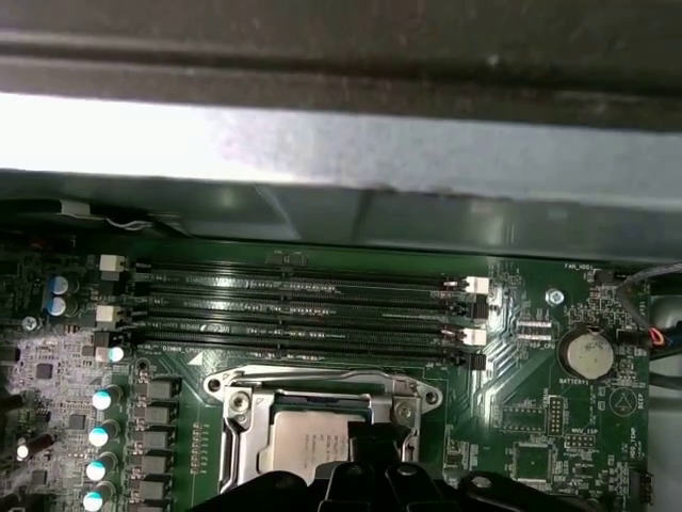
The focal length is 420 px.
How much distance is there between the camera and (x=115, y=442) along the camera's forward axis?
180mm

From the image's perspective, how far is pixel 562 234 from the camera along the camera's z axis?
0.429 feet

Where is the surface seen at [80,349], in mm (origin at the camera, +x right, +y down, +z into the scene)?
(-114, 38, 183)

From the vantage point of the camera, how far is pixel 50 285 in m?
0.176

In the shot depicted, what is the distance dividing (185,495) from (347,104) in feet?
0.640

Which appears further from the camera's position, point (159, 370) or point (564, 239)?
point (159, 370)

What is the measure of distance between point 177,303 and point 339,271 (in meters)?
0.072

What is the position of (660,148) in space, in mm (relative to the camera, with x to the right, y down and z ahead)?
(28, -10, 37)

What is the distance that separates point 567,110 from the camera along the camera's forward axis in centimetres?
3.7

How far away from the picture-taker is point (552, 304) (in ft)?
0.604

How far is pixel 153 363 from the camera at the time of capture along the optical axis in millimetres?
183

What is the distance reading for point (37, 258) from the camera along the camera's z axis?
0.606 feet

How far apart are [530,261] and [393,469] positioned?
0.380 feet

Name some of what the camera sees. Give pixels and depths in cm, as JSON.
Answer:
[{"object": "case wall", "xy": [321, 149], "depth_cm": 3.7}]

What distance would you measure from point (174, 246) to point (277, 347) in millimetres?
63

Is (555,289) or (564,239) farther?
(555,289)

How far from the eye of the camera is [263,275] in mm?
183
